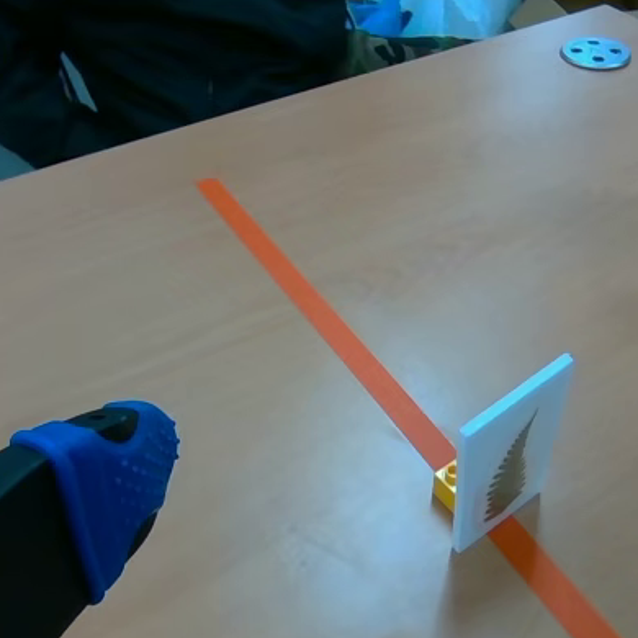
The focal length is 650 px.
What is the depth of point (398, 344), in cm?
42.2
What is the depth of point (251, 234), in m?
0.489
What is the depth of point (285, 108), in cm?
59.3
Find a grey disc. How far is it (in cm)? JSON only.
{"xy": [596, 53], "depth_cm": 69.5}
